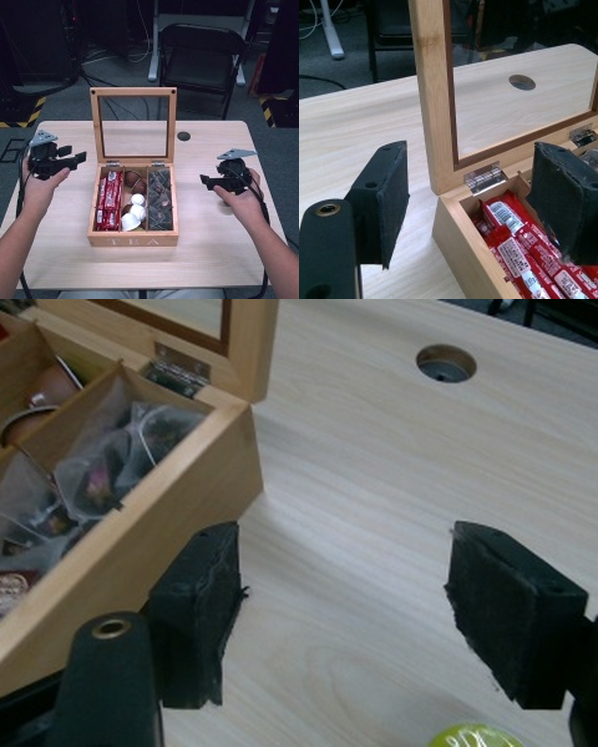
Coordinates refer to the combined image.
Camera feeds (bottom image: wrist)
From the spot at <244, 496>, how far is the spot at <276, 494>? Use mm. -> 26 millimetres
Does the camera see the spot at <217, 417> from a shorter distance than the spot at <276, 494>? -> yes
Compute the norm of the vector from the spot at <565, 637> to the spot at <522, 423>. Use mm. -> 276 millimetres
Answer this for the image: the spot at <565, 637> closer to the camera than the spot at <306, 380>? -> yes
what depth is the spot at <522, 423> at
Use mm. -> 296 millimetres
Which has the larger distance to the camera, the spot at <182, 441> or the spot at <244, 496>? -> the spot at <244, 496>
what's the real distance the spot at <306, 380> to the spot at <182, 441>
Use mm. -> 164 millimetres
